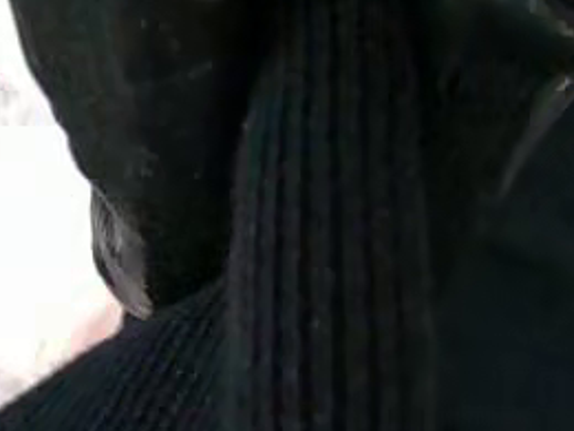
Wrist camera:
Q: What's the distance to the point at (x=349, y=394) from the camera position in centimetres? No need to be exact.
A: 6
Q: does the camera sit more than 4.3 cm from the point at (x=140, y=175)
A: Yes.
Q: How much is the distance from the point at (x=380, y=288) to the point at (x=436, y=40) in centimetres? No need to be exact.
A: 2
